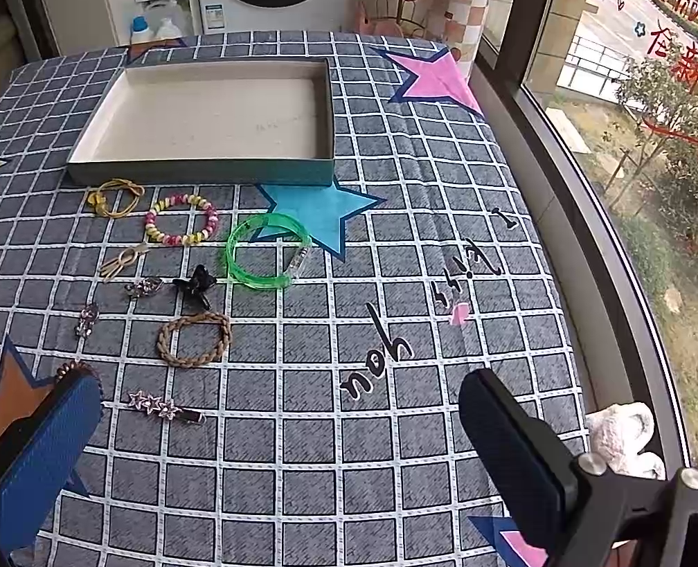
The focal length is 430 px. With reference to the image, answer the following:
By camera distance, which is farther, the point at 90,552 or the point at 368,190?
the point at 368,190

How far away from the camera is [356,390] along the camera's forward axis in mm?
321

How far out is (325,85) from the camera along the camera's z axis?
1.682 feet

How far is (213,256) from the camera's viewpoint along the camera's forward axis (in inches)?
14.52

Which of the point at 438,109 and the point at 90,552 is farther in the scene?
the point at 438,109

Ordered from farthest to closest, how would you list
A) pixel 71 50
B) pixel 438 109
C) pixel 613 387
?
1. pixel 71 50
2. pixel 613 387
3. pixel 438 109

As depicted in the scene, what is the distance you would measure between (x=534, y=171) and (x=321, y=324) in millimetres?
1098

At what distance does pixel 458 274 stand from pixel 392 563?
251 millimetres

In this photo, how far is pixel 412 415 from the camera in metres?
0.316

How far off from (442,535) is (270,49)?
644 millimetres

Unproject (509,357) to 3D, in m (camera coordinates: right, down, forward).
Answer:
(0.140, 0.064, 0.348)

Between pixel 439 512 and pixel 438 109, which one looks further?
pixel 438 109

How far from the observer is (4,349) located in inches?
11.40

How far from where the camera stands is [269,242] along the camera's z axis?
1.259 ft

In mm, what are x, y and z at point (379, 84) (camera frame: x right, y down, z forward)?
(49, -268, 538)

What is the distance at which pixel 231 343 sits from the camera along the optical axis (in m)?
0.328

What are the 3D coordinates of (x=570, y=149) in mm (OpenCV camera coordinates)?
(682, -381, 1117)

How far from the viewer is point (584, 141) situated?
112.1 centimetres

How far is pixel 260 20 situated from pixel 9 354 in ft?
5.117

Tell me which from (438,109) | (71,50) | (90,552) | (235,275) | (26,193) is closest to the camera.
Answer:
(90,552)

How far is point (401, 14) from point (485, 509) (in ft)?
5.441

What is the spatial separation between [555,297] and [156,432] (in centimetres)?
37.2

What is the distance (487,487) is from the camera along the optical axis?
0.954 ft
